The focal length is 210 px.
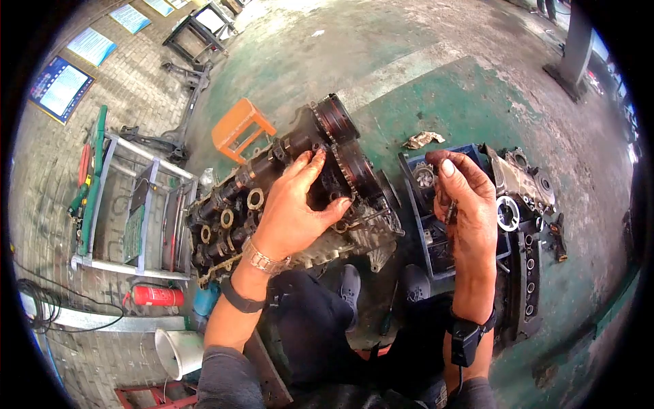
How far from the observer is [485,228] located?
156 millimetres

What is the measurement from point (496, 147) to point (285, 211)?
0.917 meters

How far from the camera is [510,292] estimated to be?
0.487 m

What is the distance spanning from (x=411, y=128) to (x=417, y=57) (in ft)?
1.803

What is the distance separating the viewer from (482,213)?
0.509 feet

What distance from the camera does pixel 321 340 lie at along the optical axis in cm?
44.4

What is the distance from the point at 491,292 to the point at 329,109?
12.94 inches

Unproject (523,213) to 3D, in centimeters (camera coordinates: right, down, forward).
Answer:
(75.2, 1.8, 53.6)

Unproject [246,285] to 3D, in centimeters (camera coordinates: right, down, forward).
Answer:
(-10.4, 9.8, 24.3)

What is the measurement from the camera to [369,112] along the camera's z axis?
0.948 metres

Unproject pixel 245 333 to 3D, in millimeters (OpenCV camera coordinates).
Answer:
(-130, 195, 269)

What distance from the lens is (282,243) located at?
0.756ft

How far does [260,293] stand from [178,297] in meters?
1.185

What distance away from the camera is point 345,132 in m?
0.283

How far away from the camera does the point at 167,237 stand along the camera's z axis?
1104 millimetres

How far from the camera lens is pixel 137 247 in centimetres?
68.8
